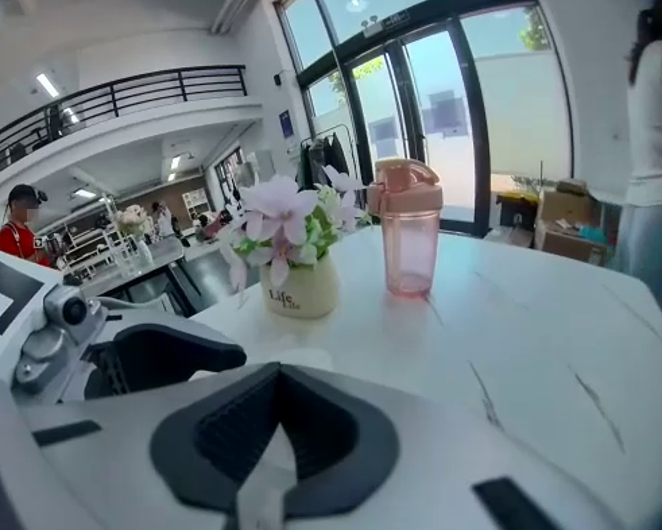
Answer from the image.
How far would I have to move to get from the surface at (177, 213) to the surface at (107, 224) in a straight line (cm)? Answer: Just about 227.3 centimetres.
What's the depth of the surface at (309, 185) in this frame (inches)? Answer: 124.7 inches, roughly.
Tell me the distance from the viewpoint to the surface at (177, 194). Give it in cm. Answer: It's roughly 410.9 centimetres from the lens.
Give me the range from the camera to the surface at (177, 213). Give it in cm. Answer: The camera is 416.7 centimetres from the surface at (177, 213).
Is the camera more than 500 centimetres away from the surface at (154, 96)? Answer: Nope.
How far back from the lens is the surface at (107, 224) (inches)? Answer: 79.4 inches, roughly.
